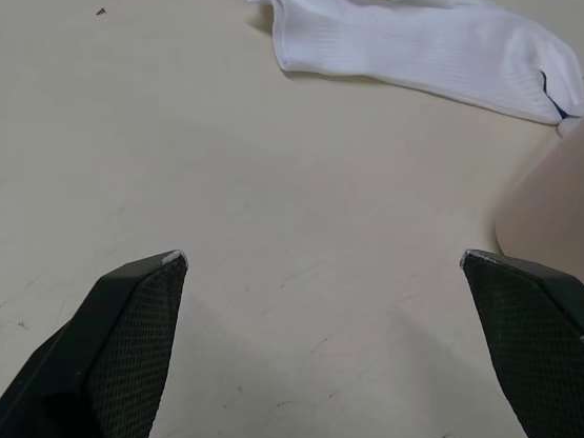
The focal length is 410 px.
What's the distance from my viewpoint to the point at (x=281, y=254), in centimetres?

That's 15.6 centimetres.

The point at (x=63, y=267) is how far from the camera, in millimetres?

137 millimetres or so.

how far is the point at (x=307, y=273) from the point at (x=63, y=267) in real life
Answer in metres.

Straight line: 0.084 metres.

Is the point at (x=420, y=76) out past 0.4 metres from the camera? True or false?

False

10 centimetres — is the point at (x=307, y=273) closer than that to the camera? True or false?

False

